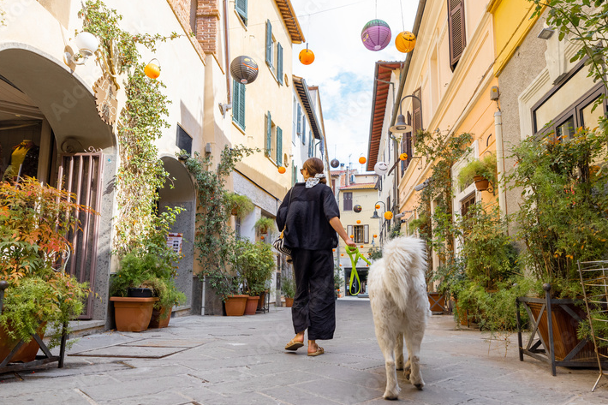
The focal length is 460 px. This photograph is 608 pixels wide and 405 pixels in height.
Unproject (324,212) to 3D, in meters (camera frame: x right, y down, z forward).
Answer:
(0.18, 0.09, 4.12)

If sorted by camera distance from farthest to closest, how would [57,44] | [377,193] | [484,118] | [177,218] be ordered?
1. [377,193]
2. [177,218]
3. [484,118]
4. [57,44]

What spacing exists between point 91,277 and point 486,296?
453 cm

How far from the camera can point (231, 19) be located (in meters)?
10.9

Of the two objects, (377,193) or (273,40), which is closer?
(273,40)

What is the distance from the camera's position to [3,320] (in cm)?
282

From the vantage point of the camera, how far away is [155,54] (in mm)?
7010

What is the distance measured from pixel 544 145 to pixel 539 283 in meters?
1.10

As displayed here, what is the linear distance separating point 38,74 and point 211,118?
476 centimetres

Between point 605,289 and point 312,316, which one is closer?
point 605,289

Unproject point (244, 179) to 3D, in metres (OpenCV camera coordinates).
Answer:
(-1.48, -0.57, 11.58)

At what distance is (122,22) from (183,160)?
8.52 feet

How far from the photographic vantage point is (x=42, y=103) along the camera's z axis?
550cm

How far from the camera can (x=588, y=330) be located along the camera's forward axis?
9.49 feet

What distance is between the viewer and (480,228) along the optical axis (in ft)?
18.1

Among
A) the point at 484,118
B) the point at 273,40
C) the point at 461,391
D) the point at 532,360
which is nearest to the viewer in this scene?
the point at 461,391

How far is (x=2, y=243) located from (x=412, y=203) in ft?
45.1

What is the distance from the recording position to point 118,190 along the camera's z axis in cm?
605

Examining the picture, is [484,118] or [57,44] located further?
[484,118]

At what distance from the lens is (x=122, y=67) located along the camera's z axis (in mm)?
6073

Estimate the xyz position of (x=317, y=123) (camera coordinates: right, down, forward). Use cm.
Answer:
(76, -435, 2552)

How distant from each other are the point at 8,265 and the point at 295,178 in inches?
666

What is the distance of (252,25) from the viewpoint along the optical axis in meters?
12.4
